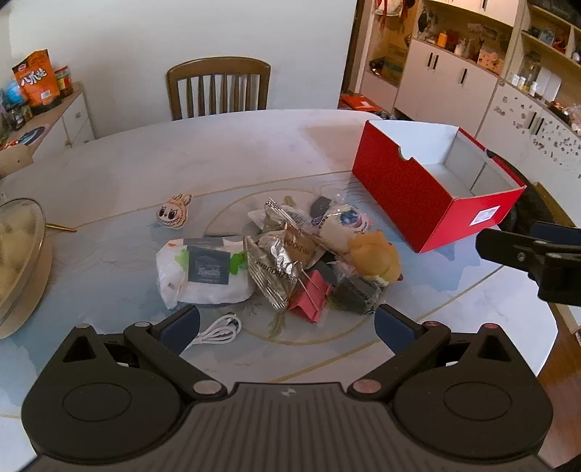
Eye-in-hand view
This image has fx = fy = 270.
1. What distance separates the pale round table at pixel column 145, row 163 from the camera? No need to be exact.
Somewhere near 45 cm.
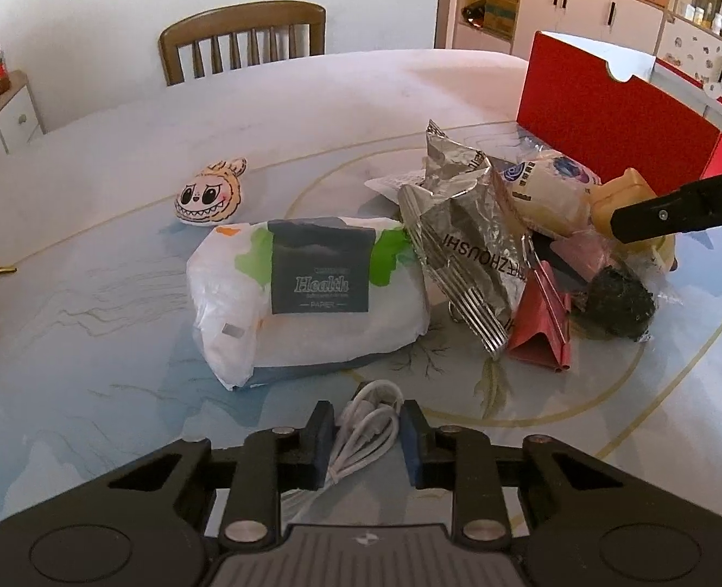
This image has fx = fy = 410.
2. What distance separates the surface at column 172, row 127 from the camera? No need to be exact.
Somewhere near 37 cm.
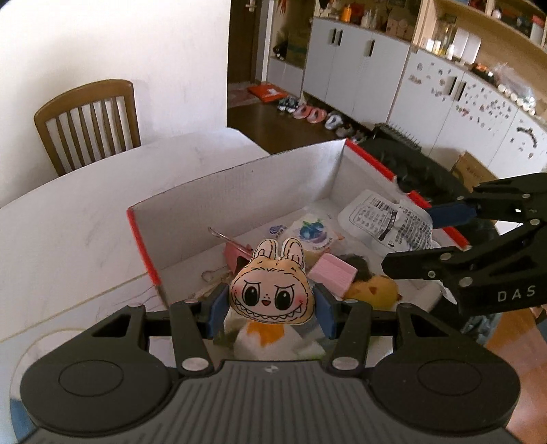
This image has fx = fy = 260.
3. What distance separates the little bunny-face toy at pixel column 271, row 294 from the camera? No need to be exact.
Somewhere near 13 cm.
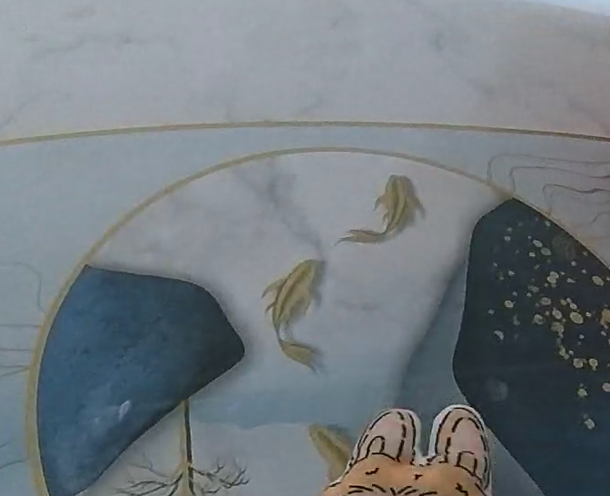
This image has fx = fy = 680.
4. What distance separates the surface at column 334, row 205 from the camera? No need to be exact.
Somewhere near 29 cm.
